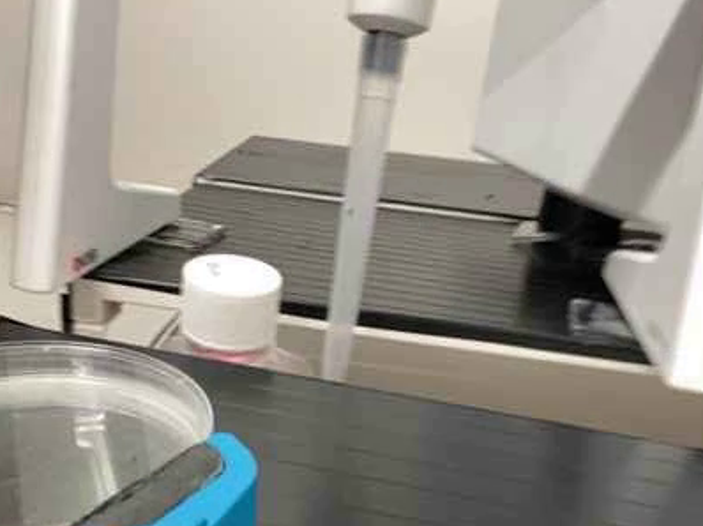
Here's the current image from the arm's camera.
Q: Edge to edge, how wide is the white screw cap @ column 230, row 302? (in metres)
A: 0.038 m.
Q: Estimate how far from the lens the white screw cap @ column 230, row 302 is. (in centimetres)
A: 30.3 cm.
